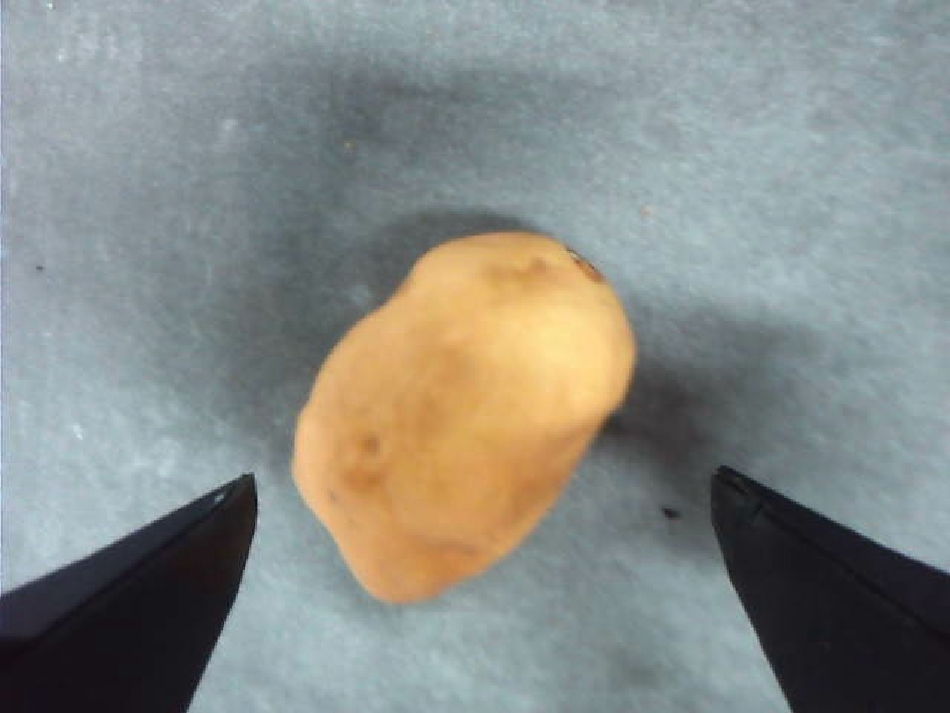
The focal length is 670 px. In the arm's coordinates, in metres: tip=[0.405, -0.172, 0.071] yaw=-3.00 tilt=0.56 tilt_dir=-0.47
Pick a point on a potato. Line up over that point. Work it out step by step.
Potato: at (463, 409)
Where the gripper would land: (503, 485)
Error right in the image ~ -0.008 m
Error up in the image ~ 0.016 m
Image right, in the arm's axes = (cos(yaw), sin(yaw)) = (cos(-3.00), sin(-3.00)) = (-0.990, -0.141)
Image up, in the arm's axes = (-sin(yaw), cos(yaw)) = (0.141, -0.990)
Move = error right * image right + error up * image up = -0.008 * (-0.990, -0.141) + 0.016 * (0.141, -0.990) = (0.010, -0.015) m
Target = tip + move = (0.405, -0.172) + (0.010, -0.015) = (0.415, -0.187) m
Length of the move = sqrt(0.010**2 + (-0.015)**2) = 0.018 m
Lined up to begin with (within 0.02 m)? 0.018 < 0.02, so yes
